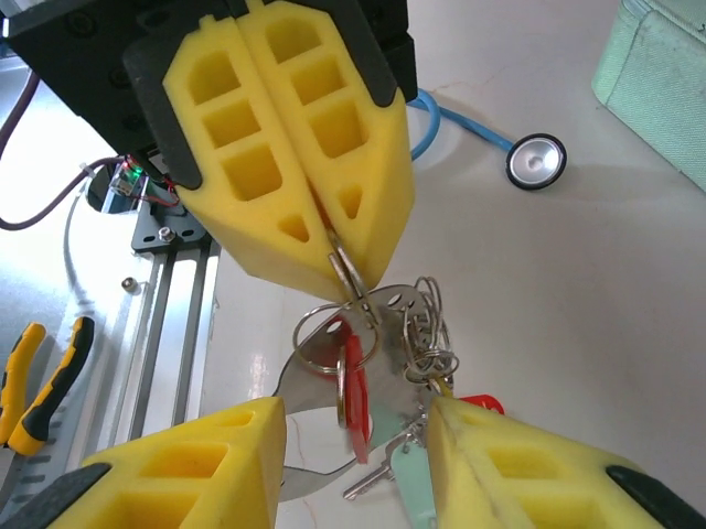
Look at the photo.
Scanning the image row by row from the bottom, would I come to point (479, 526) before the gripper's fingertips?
Yes
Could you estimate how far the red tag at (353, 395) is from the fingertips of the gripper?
0.5in
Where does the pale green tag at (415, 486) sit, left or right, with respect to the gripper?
Right
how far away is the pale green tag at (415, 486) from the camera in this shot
9.3in
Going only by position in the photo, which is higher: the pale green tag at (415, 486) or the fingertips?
The fingertips
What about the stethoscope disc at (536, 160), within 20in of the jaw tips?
Yes
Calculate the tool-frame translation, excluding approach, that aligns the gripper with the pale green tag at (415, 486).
Right by 1.3in, then down by 5.6in
